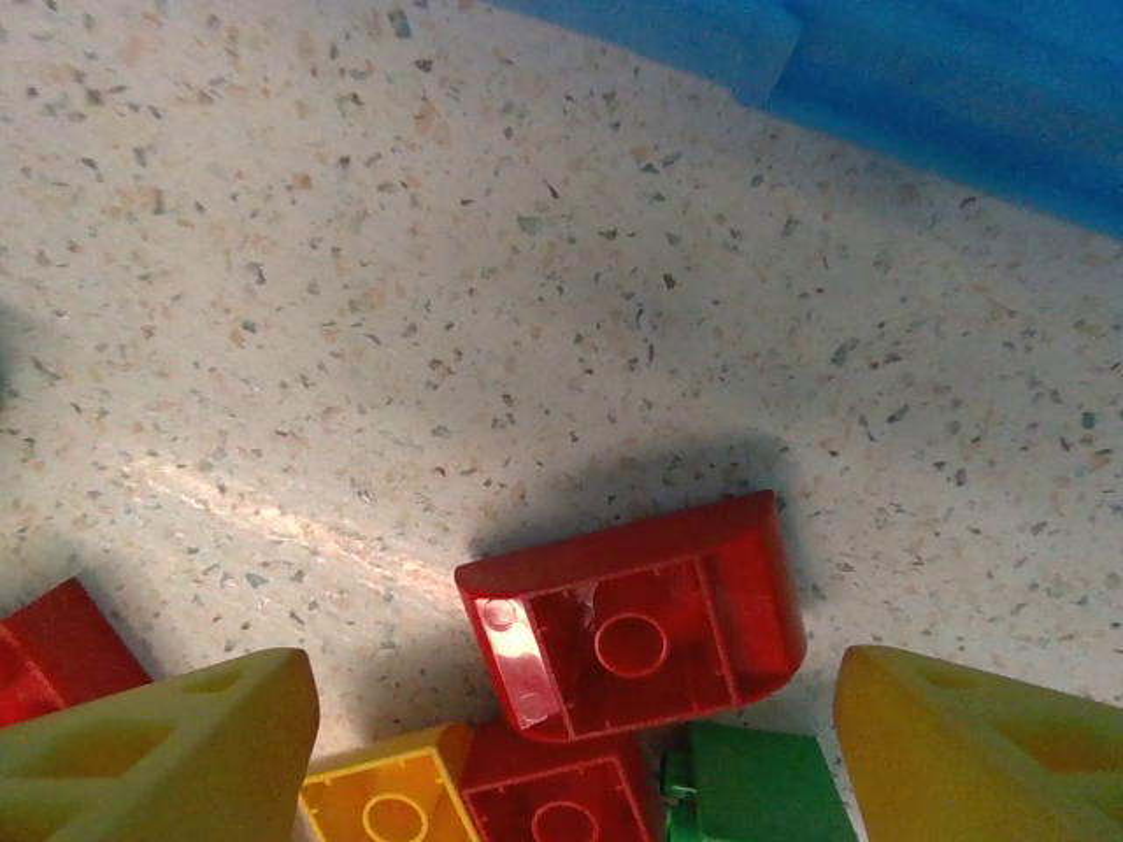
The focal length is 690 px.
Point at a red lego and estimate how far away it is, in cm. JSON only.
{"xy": [653, 621], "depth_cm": 12.2}
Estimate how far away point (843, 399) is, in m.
0.129
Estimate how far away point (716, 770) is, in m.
0.136
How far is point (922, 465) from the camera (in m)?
0.131
